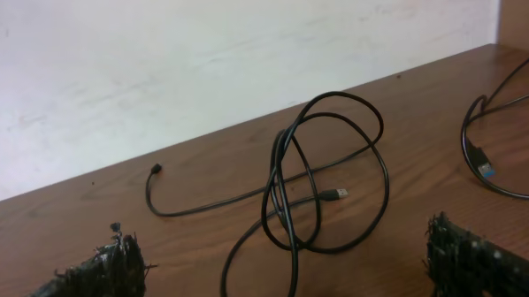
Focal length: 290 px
Query: left or right to line up w/ the blue-tipped plug at pixel <482, 168>? Reply in plain English.
Result: For alignment with the blue-tipped plug at pixel <482, 168>, the direction of travel is right.
Query: Would the gripper still be short of the blue-tipped plug at pixel <482, 168> after advancing 5.8 inches in the direction it points?
Result: Yes.
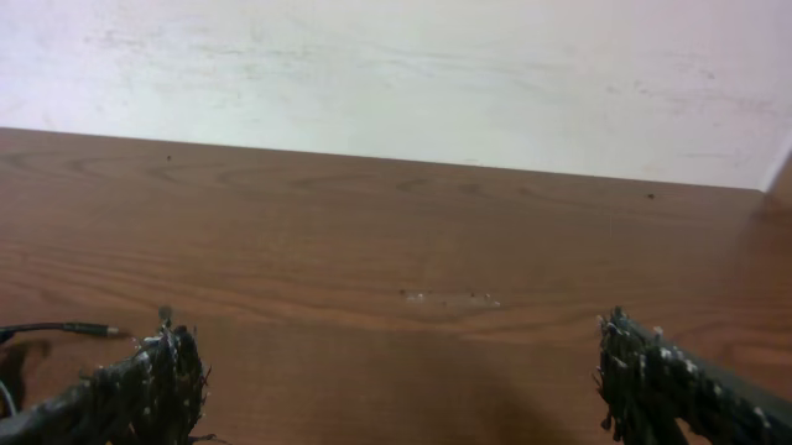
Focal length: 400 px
Query: left or right to line up w/ the slim plug at pixel <73, 329>? Reply in plain English.
Result: For alignment with the slim plug at pixel <73, 329>, the direction of travel is left.
Query: Would the gripper still be short of the slim plug at pixel <73, 329> after advancing 10 inches in the direction it points?
Result: No.
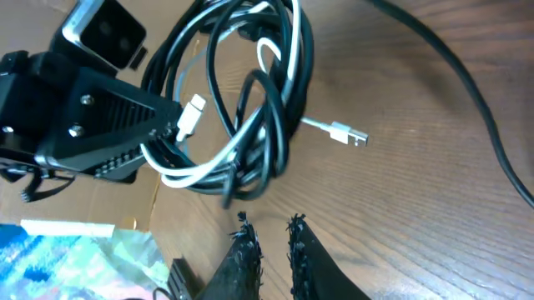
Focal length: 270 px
Query: left or right to line up w/ the white plug at pixel <192, 112>? Reply in plain English.
Result: For alignment with the white plug at pixel <192, 112>, the direction of travel is left.
Query: Would the gripper still be short of the white plug at pixel <192, 112> after advancing 6 inches in the direction it points?
Result: No.
